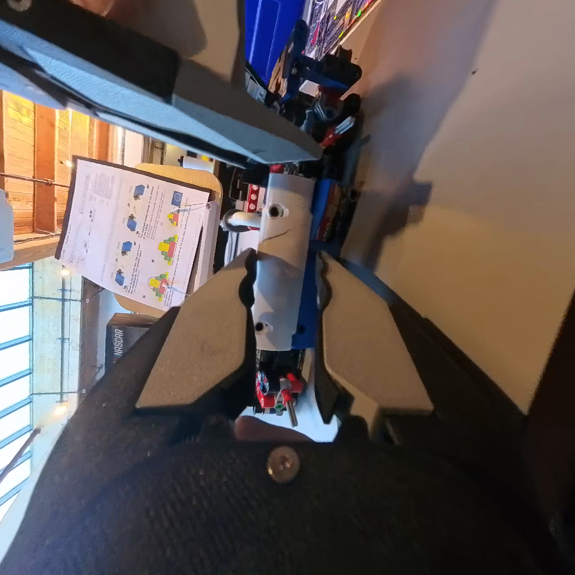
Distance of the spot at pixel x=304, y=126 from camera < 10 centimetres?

No.

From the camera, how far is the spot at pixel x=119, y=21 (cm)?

8.1

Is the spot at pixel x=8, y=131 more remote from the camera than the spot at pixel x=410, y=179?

Yes.

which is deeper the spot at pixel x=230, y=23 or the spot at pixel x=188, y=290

spot at pixel x=188, y=290

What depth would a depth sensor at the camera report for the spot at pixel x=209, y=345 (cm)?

8.0

